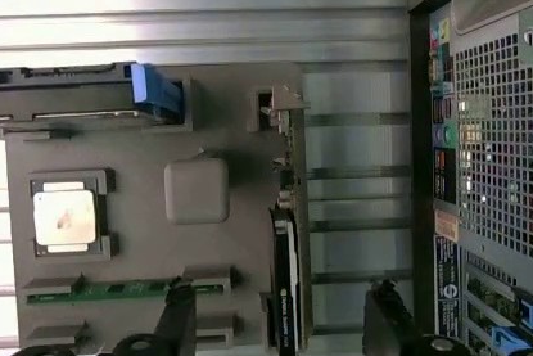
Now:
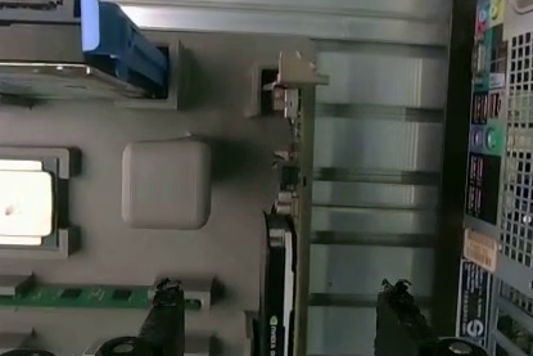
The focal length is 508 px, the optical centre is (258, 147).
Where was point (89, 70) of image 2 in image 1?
[136, 113]
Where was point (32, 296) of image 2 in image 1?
[85, 292]
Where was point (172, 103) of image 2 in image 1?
[188, 126]
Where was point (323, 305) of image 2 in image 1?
[323, 283]
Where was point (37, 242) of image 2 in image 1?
[85, 248]
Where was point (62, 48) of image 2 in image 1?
[118, 100]
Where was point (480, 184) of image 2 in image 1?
[443, 172]
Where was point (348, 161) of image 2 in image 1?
[335, 161]
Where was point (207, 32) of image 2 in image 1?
[210, 65]
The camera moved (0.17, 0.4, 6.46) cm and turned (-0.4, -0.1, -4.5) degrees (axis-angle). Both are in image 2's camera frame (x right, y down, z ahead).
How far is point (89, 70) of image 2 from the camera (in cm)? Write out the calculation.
In image 1: (136, 113)
Lens distortion: small
With the camera's turn undone = (136, 113) rotated by (0.4, 0.1, 4.5) degrees = (140, 100)
Disparity in x = 140 - 89 = 51 px
Pixels from centre = 140 - 258 = -118 px
Depth = (focal length * move right - pixels from centre * move ahead) / disparity = (508 * 0.17 - (-118) * 6.46) / 51 = (86.36 - (-762.28)) / 51 = 848.64 / 51 = 16.6 cm
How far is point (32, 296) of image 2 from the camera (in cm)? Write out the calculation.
In image 1: (85, 292)
Lens distortion: small
With the camera's turn undone = (85, 292) rotated by (0.4, 0.1, 4.5) degrees = (76, 274)
Disparity in x = 76 - 32 = 44 px
Pixels from centre = 76 - 258 = -182 px
Depth = (focal length * move right - pixels from centre * move ahead) / disparity = (508 * 0.17 - (-182) * 6.46) / 44 = (86.36 - (-1175.72)) / 44 = 1262.08 / 44 = 28.7 cm
